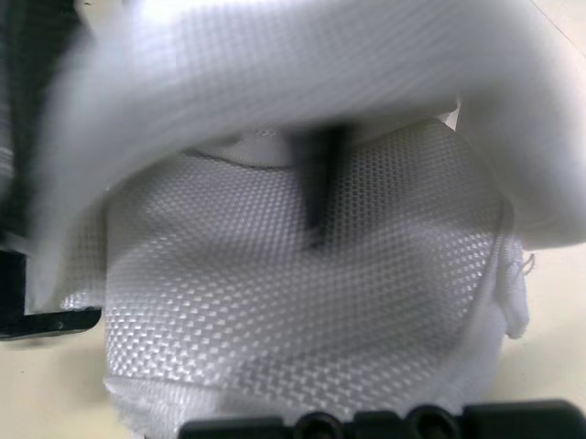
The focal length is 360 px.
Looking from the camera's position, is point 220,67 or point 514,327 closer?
point 220,67

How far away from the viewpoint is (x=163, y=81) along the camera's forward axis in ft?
0.220

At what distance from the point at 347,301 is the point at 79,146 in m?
0.068

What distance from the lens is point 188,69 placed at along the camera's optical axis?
2.64 inches

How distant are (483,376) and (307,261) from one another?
0.176 feet

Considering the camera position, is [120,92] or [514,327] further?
[514,327]

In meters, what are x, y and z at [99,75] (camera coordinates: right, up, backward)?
(-0.040, 0.030, -0.072)

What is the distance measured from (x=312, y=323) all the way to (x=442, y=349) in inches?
1.09

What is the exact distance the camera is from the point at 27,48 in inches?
2.86

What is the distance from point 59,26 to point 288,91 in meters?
0.052

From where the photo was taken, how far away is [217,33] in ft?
0.220

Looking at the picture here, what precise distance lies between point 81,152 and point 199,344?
0.050 meters

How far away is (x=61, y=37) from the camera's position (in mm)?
76

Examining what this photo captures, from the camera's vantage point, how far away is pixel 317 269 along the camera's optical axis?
7.8 centimetres

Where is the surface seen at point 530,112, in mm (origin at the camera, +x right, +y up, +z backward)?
(56, 26, -84)

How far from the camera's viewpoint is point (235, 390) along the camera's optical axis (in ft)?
0.229

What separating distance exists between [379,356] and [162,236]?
53mm

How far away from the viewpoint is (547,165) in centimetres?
9.0

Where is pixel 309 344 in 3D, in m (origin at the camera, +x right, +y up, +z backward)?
(0.003, -0.024, -0.070)

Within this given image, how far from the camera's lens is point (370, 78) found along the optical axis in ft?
0.235

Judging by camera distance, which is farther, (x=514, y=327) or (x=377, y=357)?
(x=514, y=327)
